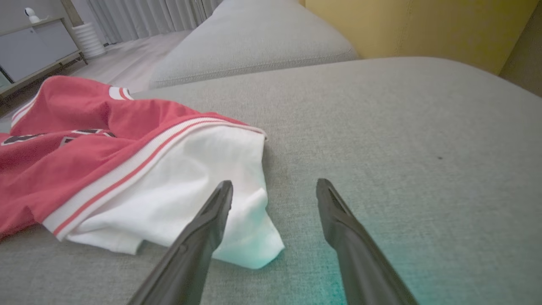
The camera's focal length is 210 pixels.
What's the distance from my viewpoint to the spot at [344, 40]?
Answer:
In this image, the depth of the spot at [344, 40] is roughly 0.526 metres.
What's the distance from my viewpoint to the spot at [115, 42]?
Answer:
In this image, the depth of the spot at [115, 42] is roughly 3.097 metres.
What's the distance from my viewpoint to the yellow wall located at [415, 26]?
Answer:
In this image, the depth of the yellow wall located at [415, 26] is roughly 0.409 metres.
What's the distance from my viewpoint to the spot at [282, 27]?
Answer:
In this image, the depth of the spot at [282, 27] is roughly 0.593 metres.
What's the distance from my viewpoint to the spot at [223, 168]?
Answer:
In this image, the depth of the spot at [223, 168] is roughly 0.136 metres.
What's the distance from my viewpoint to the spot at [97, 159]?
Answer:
In this image, the depth of the spot at [97, 159] is roughly 0.152 metres.
